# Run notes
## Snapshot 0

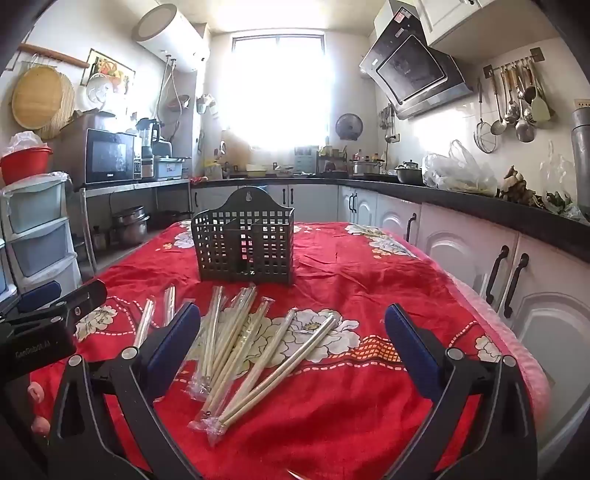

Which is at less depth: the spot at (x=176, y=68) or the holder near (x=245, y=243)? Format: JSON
{"answer": "holder near (x=245, y=243)"}
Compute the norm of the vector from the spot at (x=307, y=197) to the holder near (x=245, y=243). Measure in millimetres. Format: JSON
{"answer_mm": 1497}
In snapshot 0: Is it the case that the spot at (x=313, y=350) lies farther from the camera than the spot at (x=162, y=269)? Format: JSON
{"answer": false}
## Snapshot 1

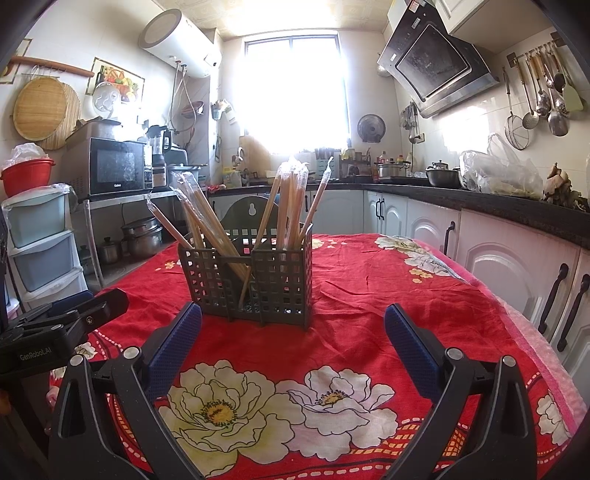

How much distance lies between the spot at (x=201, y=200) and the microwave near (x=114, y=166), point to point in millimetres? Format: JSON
{"answer_mm": 959}
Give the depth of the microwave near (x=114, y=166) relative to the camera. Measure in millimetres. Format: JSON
{"answer_mm": 775}
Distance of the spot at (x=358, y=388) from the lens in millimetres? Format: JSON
{"answer_mm": 170}
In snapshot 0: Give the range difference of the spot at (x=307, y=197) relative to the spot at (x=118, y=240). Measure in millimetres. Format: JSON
{"answer_mm": 789}
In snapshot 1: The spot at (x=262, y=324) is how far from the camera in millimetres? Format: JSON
{"answer_mm": 287}
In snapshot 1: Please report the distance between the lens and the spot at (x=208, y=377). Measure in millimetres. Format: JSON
{"answer_mm": 187}
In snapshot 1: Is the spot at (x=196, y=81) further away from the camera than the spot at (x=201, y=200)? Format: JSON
{"answer": true}
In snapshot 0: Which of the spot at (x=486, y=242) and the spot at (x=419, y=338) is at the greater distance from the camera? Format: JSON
{"answer": "spot at (x=486, y=242)"}
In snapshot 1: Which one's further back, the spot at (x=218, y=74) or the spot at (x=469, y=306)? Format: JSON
{"answer": "spot at (x=218, y=74)"}
